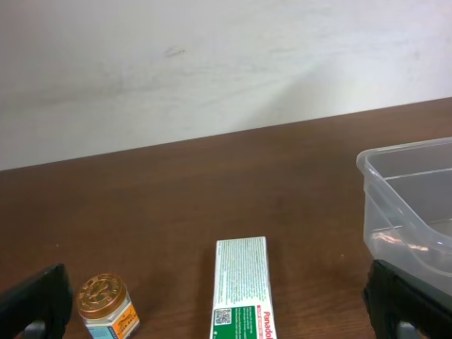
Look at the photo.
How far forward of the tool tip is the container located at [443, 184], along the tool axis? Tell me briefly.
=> 19.8 cm along the approach axis.
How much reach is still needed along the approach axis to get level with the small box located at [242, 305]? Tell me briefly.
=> The small box located at [242, 305]: 10.2 cm.
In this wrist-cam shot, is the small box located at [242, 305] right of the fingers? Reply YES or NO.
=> YES
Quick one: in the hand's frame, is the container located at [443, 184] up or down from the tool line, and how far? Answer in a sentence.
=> Go 7.5 cm down.
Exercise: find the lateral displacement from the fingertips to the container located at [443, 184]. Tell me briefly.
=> 22.5 cm to the right, roughly.
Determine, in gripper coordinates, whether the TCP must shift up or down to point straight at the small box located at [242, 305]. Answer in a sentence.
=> The gripper should go down.
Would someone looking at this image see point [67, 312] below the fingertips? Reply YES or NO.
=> YES.
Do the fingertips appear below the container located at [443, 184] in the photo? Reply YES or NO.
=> YES.
